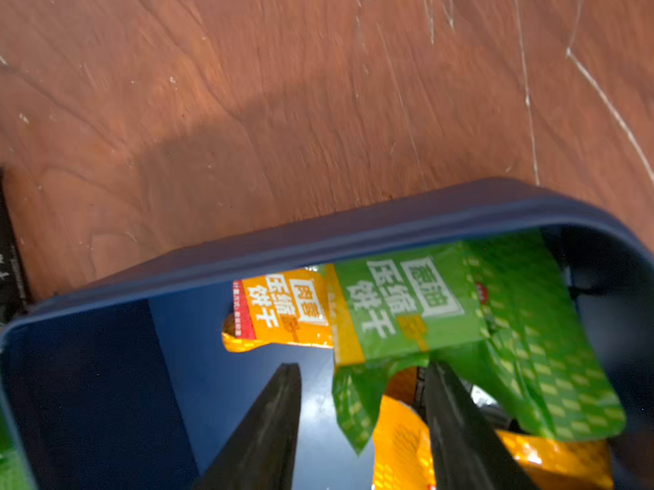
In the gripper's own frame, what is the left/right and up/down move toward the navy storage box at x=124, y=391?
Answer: 4.1 inches left, then 1.5 inches down
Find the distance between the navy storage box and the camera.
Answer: 5.3 inches
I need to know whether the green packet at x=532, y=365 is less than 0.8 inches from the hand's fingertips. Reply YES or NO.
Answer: NO
